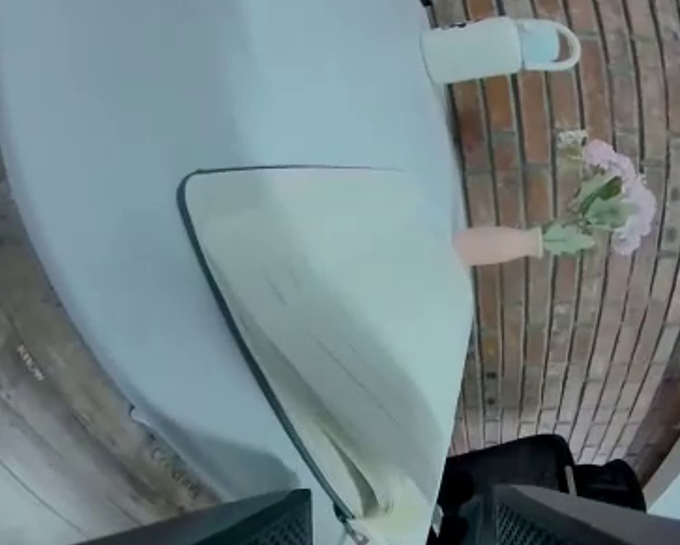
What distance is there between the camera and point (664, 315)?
38.0cm

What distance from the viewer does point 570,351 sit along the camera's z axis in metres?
0.525

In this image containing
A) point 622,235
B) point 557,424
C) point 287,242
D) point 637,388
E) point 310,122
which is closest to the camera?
point 287,242

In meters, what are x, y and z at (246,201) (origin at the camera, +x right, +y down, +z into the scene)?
(-0.030, -0.023, 0.094)

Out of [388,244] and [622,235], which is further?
[622,235]

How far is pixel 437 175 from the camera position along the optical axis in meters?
0.349

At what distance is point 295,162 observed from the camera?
0.386 feet

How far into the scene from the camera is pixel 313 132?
130 millimetres

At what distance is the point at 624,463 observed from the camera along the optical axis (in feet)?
1.078

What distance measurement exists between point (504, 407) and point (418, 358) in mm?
687

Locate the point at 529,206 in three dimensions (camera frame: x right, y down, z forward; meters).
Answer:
(0.357, -0.149, 0.488)

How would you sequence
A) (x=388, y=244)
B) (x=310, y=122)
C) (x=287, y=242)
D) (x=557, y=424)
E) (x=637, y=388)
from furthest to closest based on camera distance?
(x=557, y=424)
(x=637, y=388)
(x=388, y=244)
(x=310, y=122)
(x=287, y=242)

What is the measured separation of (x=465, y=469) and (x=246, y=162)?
809 mm

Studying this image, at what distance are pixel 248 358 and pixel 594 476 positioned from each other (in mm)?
694

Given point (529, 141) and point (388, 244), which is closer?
point (388, 244)

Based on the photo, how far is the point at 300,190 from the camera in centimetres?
11.9

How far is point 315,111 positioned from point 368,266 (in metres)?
0.082

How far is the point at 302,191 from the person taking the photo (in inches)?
4.71

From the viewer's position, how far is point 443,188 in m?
0.375

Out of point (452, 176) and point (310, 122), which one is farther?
point (452, 176)

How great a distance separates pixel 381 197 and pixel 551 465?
27.09 inches

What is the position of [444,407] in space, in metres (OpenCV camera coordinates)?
(0.120, 0.157, 0.289)

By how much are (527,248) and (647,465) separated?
3.407 ft
